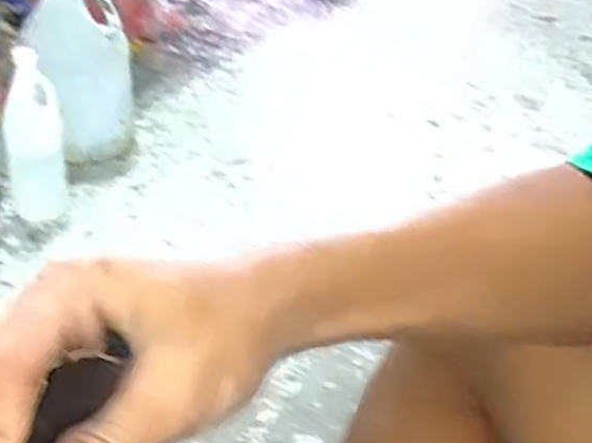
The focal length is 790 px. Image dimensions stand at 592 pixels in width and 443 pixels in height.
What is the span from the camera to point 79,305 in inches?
9.99

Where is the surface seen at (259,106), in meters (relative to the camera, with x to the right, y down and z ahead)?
(-0.070, -0.218, 1.487)

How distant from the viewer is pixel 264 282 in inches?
11.64

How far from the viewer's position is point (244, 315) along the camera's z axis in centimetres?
28.4

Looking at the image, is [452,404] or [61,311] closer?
[61,311]

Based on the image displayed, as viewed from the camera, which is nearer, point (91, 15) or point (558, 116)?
point (91, 15)

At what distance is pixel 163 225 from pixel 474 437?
784mm

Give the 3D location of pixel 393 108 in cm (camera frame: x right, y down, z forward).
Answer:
(19.2, -22.5, 157.4)

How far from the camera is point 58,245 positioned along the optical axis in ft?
3.711

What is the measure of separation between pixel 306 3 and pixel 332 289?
181.6cm

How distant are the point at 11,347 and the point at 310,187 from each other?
3.991 feet

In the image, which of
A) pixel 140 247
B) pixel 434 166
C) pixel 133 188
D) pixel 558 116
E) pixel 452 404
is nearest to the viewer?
pixel 452 404

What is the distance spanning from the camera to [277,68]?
1666 mm

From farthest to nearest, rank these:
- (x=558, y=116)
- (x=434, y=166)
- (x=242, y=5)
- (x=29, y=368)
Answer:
(x=242, y=5)
(x=558, y=116)
(x=434, y=166)
(x=29, y=368)

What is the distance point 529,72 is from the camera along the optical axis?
5.664 feet

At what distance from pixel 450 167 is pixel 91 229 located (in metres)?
0.634

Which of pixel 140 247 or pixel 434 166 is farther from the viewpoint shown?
pixel 434 166

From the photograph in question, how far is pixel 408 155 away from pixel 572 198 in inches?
47.02

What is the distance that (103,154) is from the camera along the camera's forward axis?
1.341 meters

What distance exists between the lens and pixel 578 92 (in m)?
1.669

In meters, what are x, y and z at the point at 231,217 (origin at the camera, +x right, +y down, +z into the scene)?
(-0.105, -0.006, 1.280)

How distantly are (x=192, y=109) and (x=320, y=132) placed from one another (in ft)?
0.813

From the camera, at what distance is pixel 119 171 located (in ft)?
4.317
